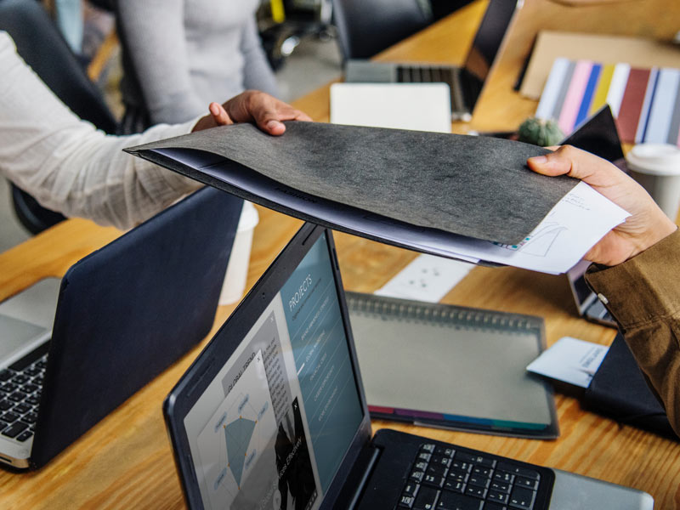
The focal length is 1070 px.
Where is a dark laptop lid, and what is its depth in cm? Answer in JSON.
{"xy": [133, 313], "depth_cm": 80.8}
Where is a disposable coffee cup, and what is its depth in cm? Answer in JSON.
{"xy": [240, 257], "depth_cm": 99.6}
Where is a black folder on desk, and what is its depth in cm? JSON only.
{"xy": [382, 183], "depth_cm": 70.2}
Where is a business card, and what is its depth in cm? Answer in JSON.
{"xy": [570, 361], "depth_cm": 95.9}
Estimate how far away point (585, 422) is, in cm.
91.3
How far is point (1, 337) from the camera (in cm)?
93.4
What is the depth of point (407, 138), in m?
0.754
